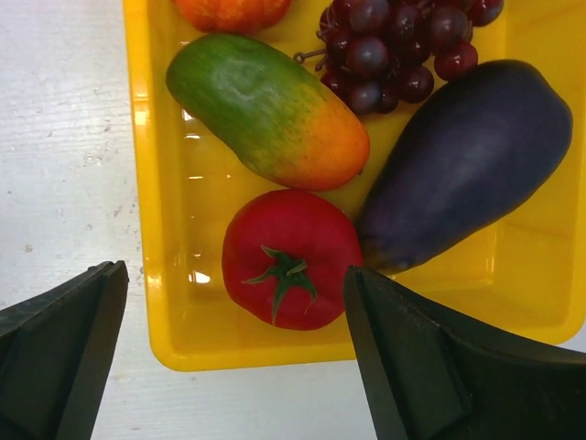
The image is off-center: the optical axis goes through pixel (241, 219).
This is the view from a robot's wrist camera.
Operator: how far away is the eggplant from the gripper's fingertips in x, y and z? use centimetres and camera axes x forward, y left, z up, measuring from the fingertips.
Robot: [4.9, -12.3, 5.4]
